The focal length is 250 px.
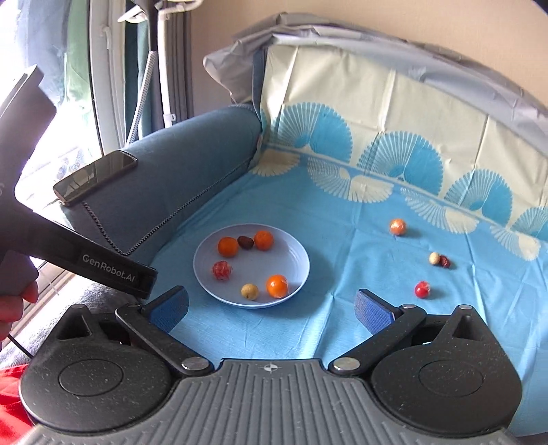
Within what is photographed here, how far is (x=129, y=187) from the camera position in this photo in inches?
15.45

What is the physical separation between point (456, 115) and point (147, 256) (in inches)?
34.16

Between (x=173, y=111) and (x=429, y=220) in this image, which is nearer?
(x=429, y=220)

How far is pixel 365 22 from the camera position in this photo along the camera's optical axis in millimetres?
614

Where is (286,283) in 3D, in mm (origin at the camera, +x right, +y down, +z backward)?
(21, 83, -393)

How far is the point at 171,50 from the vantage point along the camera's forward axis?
77.6 centimetres

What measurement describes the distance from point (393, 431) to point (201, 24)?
1283 mm

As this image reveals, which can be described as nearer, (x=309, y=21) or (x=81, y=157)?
(x=309, y=21)

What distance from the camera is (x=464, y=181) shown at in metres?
0.619

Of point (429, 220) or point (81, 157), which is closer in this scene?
point (429, 220)

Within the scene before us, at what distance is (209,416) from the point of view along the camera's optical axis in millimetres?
40

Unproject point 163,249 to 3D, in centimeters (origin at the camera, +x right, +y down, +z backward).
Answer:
(-21.0, 3.8, -46.1)

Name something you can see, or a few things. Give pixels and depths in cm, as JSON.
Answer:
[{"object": "sofa seat", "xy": [343, 329], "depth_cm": 36.2}, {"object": "plate", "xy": [298, 253], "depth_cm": 46.8}]

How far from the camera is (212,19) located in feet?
2.641

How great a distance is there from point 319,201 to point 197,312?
41.5 cm

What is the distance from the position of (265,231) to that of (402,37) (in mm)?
791

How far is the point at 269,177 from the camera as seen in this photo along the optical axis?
28.80 inches

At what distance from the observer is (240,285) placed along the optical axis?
0.412m
